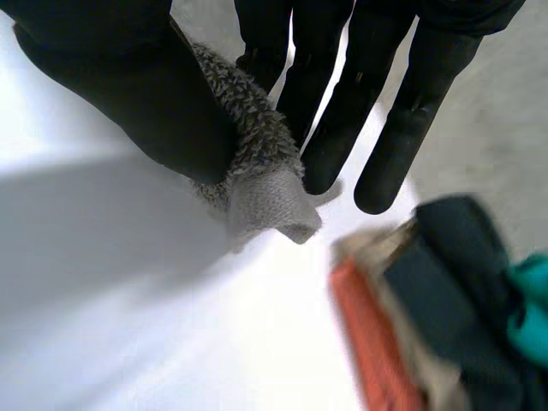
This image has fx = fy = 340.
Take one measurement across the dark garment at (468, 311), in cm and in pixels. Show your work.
Physical size: about 7.4 cm
Edge pixels: (418, 329), (519, 295)
Size in pixels = sqrt((519 - 418)^2 + (329 - 295)^2) = 107 px
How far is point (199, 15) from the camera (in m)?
0.321
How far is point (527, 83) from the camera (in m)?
0.531
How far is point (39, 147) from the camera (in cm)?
18.1
